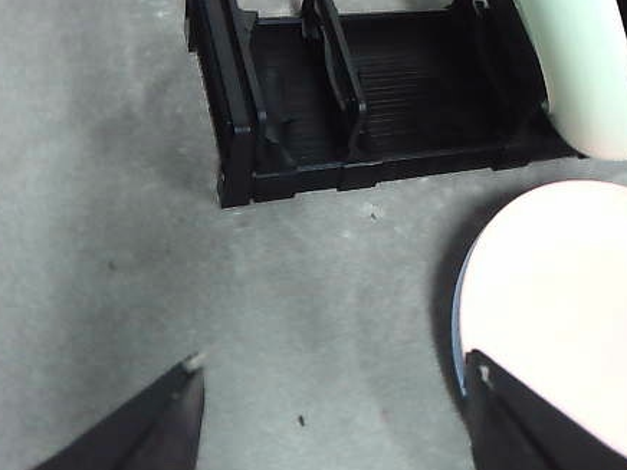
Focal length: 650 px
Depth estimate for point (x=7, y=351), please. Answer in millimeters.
312 mm
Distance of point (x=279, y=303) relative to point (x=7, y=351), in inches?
5.1 in
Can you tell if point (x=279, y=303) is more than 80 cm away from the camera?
no
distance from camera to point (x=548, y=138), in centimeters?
38.8 cm
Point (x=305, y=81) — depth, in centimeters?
39.6 cm
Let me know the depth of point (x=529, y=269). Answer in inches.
14.8 in
